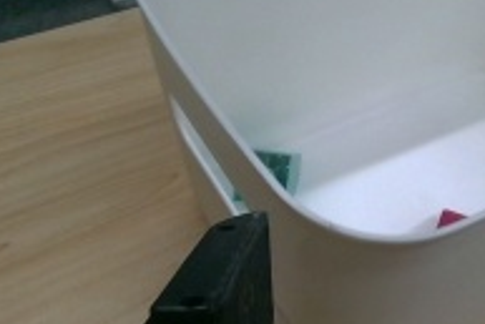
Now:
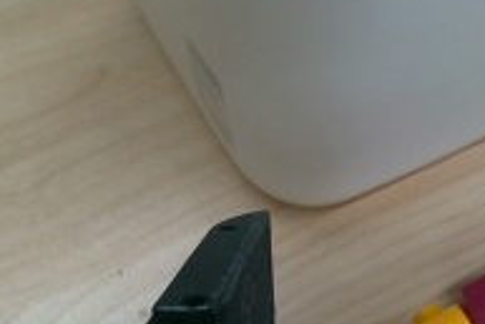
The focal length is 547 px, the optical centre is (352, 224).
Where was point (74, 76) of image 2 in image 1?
[154, 274]
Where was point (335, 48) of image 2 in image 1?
[381, 321]
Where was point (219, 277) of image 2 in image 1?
on the gripper
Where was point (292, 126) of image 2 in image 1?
out of view
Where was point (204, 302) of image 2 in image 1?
on the gripper
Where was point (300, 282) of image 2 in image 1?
out of view
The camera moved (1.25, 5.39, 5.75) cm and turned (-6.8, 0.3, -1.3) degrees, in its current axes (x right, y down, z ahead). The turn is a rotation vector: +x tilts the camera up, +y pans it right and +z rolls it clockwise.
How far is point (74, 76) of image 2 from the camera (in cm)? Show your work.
In image 1: (154, 274)
Lens distortion: small
Without the rotation = (154, 274) rotated by (6.8, -0.3, 1.3) degrees = (151, 204)
Disparity in y = 204 - 76 = 128 px
Pixels from centre = 204 - 224 = -20 px
Depth = (focal length * move down - pixels from centre * move ahead) / disparity = (547 * 5.39 - (-20) * 5.75) / 128 = (2948.33 - (-115)) / 128 = 3063.33 / 128 = 23.9 cm
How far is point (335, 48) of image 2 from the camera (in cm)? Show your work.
In image 1: (381, 321)
Lens distortion: small
Without the rotation = (381, 321) rotated by (6.8, -0.3, 1.3) degrees = (376, 256)
Disparity in y = 256 - 48 = 208 px
Pixels from centre = 256 - 224 = 32 px
Depth = (focal length * move down - pixels from centre * move ahead) / disparity = (547 * 5.39 - 32 * 5.75) / 208 = (2948.33 - 184) / 208 = 2764.33 / 208 = 13.3 cm
